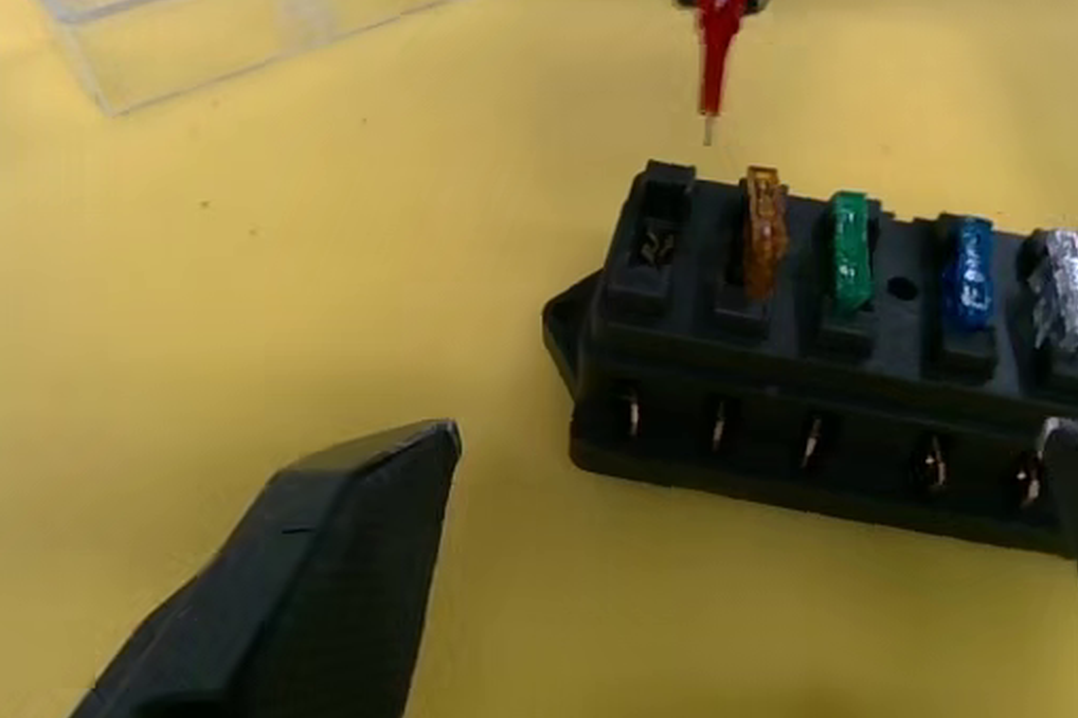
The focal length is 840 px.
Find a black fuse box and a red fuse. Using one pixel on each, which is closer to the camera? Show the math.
Black fuse box: at (886, 416), depth ≈ 12.5 cm
Red fuse: at (721, 1), depth ≈ 10.1 cm
Compare the depths: 10.1 < 12.5
Closer to the camera: red fuse
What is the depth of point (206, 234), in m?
0.162
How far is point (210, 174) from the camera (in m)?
0.172
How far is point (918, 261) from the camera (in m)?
0.134
